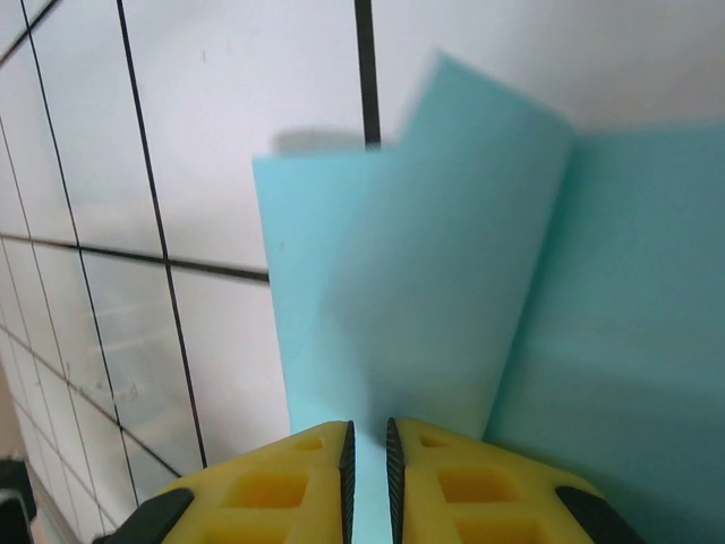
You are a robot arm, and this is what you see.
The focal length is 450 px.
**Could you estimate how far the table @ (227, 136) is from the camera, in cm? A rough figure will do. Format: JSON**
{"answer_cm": 12}

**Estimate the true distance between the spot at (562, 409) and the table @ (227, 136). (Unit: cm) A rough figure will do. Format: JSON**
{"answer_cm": 10}

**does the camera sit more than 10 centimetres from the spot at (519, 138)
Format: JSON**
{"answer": false}

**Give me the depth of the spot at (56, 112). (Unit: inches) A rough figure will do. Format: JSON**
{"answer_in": 8}

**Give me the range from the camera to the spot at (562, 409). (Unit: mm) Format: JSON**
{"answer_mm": 71}

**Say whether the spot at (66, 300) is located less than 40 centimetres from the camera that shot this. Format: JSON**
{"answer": true}

